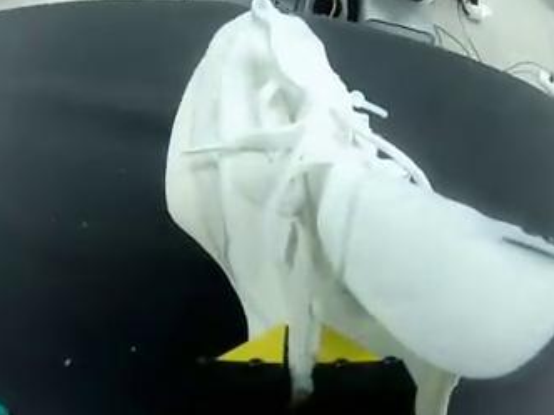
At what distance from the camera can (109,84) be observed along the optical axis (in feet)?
0.913

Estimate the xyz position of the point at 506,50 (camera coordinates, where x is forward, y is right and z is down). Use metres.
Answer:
(1.323, 1.112, -0.767)

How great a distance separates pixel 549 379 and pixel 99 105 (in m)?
0.483

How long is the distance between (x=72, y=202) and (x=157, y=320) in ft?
0.384

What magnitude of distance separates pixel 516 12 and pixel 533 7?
243 mm

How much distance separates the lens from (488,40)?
1.327m

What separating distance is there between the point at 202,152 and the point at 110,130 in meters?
0.160

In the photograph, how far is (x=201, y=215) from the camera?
0.523ft

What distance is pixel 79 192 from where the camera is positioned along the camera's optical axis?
0.826 ft

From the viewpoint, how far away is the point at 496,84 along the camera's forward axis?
0.303 metres

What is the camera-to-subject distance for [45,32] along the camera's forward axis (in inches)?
11.66

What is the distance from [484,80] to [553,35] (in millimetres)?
1999

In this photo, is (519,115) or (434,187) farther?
(519,115)

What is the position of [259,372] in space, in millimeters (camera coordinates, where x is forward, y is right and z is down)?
(80, -5, 41)

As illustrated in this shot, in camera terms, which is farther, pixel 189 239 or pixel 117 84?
pixel 117 84

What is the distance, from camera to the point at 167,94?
0.909ft

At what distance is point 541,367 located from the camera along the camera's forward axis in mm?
228

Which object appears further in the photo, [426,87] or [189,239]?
[426,87]

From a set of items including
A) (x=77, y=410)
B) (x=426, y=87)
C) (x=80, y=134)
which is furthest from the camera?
(x=426, y=87)

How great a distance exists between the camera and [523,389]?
22.3cm

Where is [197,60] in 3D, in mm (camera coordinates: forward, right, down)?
(287, -71, -129)

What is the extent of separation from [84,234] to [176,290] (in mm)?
87

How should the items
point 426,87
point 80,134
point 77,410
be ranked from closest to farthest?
point 77,410 → point 80,134 → point 426,87
